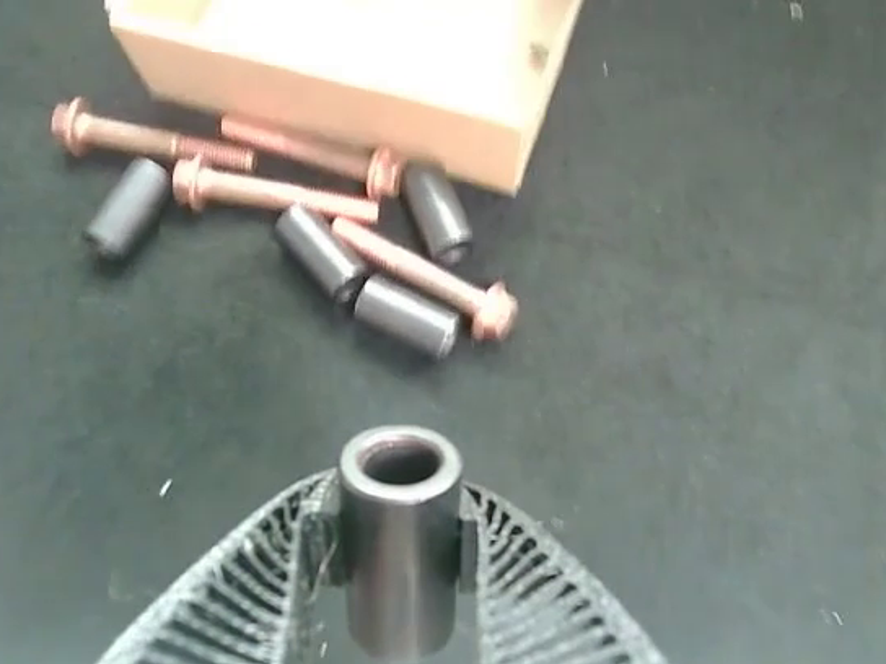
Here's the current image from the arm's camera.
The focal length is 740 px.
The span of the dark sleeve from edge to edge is 1.9 cm.
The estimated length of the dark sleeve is 4.0 cm.
